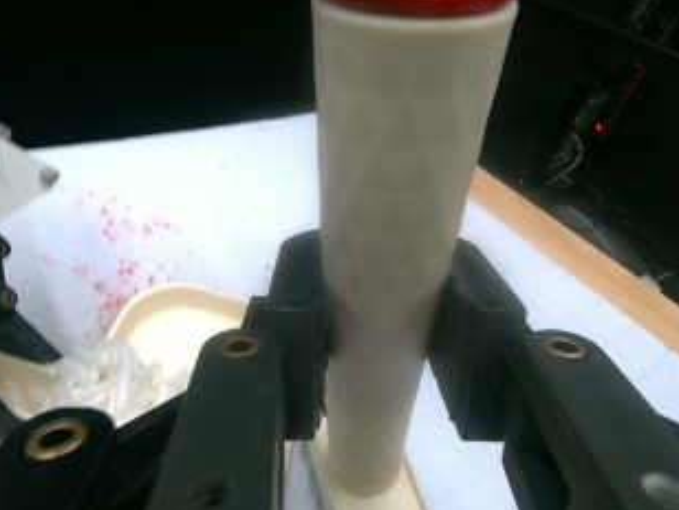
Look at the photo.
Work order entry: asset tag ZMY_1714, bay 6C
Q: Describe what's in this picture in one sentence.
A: A black gripper holds an upright off-white cylinder with a red top over a white table, with cream containers, some white shredded material and scattered pinkish-red specks nearby.
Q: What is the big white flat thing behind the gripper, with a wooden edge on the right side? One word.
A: Table
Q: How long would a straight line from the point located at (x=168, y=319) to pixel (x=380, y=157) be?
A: 23.8 centimetres
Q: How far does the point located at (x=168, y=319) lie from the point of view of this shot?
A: 27.5 centimetres
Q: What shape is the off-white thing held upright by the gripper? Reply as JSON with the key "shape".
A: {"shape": "cylinder"}
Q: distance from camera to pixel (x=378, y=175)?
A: 6.8 centimetres
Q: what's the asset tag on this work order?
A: ZMY_1714
